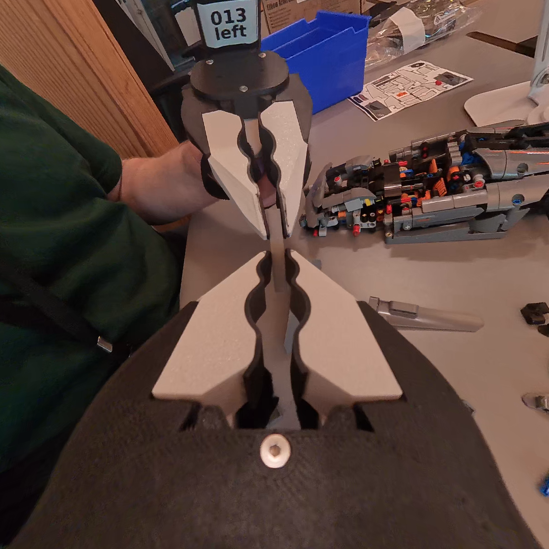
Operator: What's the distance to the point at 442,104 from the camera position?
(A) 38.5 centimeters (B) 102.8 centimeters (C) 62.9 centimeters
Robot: (A) 38.5 centimeters
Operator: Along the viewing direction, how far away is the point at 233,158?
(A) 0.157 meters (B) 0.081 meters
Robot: (A) 0.157 meters
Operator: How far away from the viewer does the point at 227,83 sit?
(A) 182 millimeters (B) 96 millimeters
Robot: (A) 182 millimeters
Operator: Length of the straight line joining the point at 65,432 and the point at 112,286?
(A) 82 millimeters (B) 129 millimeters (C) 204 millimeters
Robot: (B) 129 millimeters
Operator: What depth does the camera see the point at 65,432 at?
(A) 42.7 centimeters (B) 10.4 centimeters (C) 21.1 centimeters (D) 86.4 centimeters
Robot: (C) 21.1 centimeters
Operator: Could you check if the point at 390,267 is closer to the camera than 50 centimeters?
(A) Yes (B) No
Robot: (A) Yes
